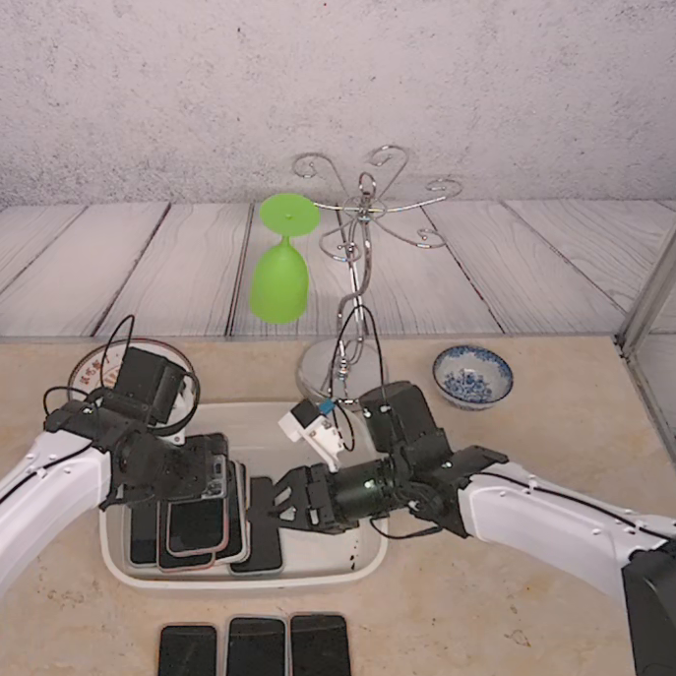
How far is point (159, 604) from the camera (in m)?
0.939
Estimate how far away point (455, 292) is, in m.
1.210
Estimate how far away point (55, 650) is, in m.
0.904
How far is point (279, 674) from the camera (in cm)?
87.3
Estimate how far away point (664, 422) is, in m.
1.187
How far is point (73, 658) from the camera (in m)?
0.901
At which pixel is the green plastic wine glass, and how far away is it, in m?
(277, 279), 0.988 m
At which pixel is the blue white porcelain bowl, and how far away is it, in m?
(470, 377), 1.164 m
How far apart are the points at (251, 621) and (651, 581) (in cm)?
52.6
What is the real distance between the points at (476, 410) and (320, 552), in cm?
32.9
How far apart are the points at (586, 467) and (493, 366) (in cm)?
19.9
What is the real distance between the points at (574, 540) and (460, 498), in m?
0.118
